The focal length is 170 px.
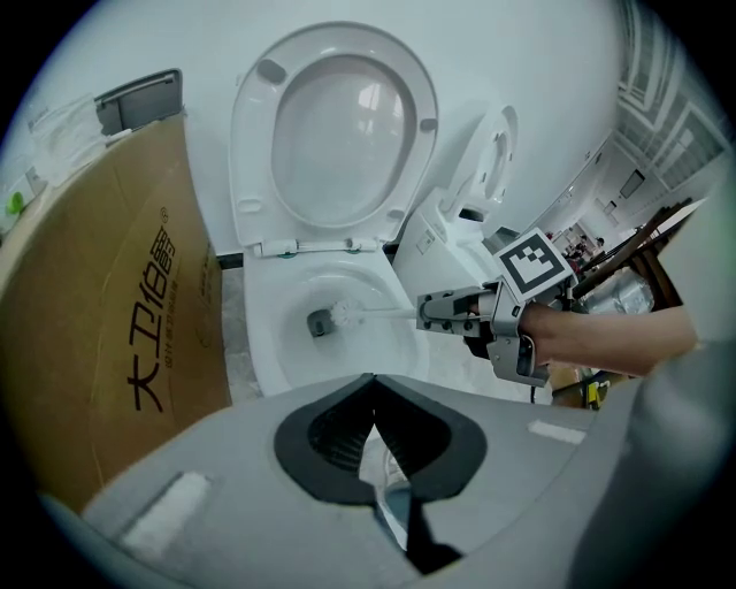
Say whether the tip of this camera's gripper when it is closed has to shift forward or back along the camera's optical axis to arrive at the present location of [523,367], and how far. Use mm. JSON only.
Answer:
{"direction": "forward", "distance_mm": 36}

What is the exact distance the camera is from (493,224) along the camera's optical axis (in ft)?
4.581

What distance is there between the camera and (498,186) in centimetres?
64.3

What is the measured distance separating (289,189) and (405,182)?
8.85 inches

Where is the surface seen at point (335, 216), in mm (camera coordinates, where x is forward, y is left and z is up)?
(339, 73, 156)

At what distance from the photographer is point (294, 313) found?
422 mm

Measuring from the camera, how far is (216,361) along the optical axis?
0.417 meters

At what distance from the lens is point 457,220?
2.125 feet

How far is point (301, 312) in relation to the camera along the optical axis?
0.450 meters

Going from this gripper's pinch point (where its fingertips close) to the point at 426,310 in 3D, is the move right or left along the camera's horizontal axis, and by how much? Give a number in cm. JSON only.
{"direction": "right", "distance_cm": 7.7}

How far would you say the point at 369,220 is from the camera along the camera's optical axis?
1.209 ft

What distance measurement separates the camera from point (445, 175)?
0.693 meters

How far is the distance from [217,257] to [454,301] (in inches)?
33.62

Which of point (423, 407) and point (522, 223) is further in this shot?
point (522, 223)

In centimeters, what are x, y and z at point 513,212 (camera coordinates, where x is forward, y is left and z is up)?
(134.2, -141.7, 79.0)

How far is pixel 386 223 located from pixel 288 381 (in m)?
0.382

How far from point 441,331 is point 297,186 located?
0.328m

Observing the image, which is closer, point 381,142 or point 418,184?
point 381,142

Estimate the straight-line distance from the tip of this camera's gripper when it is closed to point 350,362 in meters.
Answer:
0.383

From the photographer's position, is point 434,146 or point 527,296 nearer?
point 527,296

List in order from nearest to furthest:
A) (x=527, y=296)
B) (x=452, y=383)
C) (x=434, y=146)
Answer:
(x=527, y=296), (x=434, y=146), (x=452, y=383)

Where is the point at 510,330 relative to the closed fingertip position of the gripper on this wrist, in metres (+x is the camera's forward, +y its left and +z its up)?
(0.036, -0.134, 0.014)

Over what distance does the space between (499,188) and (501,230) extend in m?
1.237

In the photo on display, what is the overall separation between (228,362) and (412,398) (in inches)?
27.48

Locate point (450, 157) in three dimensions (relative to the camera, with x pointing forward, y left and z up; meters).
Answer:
(0.614, -0.353, 0.597)

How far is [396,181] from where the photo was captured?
12.29 inches

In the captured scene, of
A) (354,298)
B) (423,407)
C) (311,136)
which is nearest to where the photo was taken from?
(423,407)
